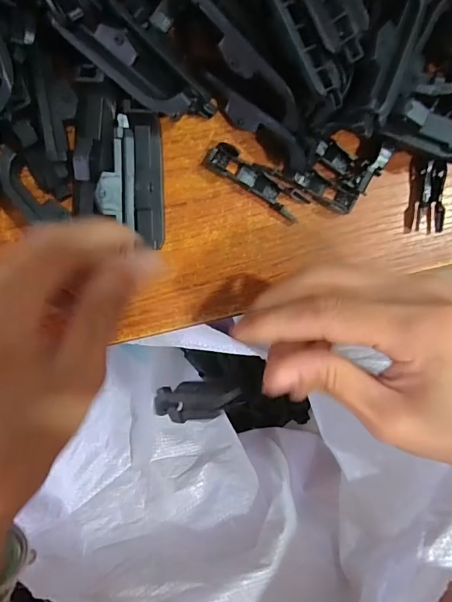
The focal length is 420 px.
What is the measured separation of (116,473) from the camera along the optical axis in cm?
35.6

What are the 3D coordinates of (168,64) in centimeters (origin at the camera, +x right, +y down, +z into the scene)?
(-2.6, -10.9, 19.2)

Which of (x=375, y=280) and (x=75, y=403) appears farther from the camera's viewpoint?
(x=375, y=280)

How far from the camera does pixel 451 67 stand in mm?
213

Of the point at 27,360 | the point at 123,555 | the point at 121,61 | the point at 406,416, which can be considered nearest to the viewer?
the point at 27,360

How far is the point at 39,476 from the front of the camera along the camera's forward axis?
155mm

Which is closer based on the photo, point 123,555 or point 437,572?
point 437,572

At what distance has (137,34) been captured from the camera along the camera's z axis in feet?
0.61

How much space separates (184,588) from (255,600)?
0.04 metres

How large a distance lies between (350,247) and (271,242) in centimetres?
4.3

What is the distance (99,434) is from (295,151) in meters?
0.29

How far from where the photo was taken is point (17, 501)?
151 mm

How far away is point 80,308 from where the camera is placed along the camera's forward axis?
14.6cm

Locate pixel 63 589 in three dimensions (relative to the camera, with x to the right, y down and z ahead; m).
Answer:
(-0.099, 0.176, 0.254)

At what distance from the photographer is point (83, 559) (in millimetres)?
284

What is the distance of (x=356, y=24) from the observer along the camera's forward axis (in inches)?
6.63

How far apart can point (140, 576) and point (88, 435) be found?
0.13 metres

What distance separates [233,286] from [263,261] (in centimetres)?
2.1

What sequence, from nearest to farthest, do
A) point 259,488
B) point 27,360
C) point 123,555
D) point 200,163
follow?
1. point 27,360
2. point 200,163
3. point 123,555
4. point 259,488

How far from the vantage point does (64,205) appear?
0.21 m

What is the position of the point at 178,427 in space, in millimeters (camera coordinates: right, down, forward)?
(-42, 113, 373)
